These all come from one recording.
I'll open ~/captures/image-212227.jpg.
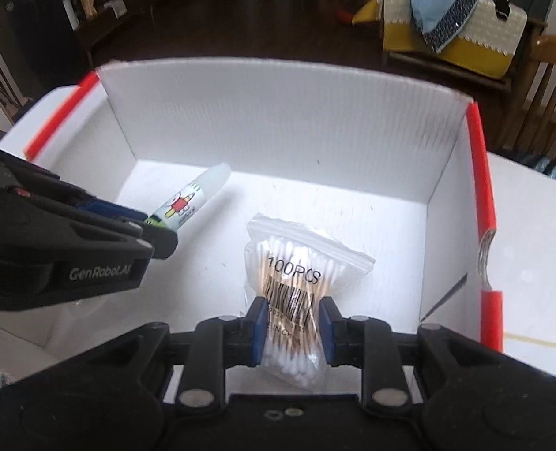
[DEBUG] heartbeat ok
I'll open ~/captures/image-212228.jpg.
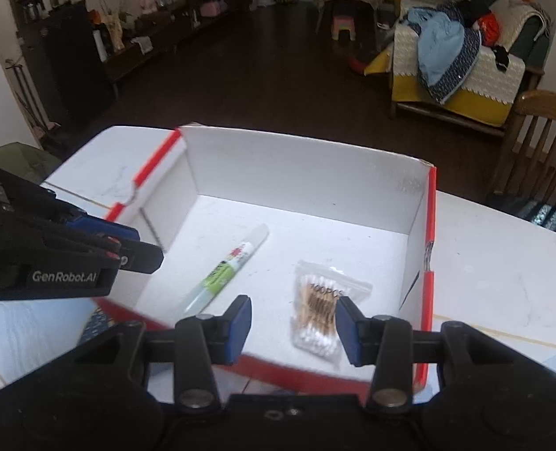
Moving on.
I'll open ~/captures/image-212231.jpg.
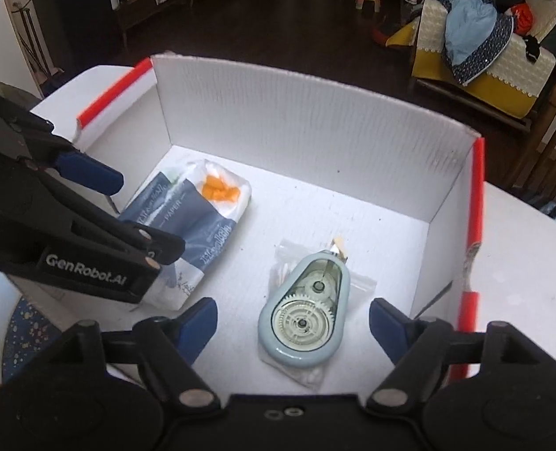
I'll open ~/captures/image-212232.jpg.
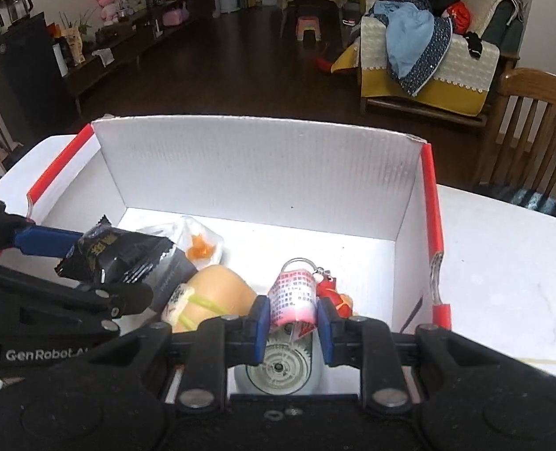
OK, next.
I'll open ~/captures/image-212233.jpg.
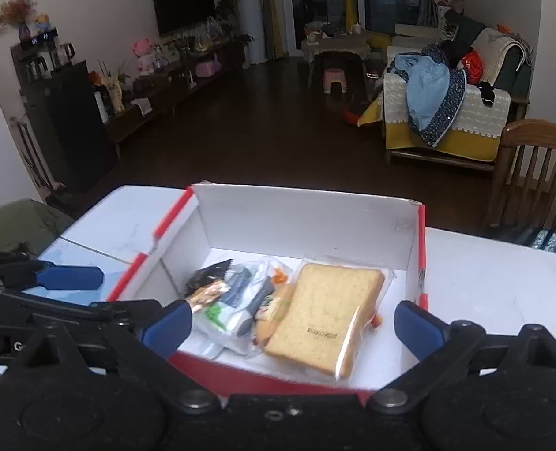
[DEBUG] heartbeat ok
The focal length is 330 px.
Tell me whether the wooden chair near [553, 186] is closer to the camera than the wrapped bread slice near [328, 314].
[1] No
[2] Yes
1
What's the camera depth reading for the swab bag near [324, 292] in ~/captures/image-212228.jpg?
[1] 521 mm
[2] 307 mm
2
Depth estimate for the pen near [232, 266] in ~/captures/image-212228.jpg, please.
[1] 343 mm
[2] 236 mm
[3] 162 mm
1
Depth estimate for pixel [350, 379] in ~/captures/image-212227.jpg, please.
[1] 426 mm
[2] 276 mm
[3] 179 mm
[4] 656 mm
3
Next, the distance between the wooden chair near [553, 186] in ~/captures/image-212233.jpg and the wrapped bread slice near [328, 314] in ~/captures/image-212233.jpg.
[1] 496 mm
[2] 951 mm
2
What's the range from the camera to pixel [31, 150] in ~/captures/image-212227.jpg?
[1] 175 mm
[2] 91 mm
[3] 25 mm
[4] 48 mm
1
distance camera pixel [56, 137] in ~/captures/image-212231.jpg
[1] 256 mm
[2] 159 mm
2
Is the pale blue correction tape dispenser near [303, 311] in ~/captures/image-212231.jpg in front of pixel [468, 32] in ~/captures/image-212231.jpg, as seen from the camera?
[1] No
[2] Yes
2
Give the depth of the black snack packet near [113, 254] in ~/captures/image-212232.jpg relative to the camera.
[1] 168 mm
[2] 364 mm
1
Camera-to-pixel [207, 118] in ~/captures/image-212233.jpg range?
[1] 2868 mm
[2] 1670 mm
1
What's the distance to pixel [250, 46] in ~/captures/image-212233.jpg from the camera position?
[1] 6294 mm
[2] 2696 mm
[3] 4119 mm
3
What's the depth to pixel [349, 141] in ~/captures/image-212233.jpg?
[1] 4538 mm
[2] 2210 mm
2
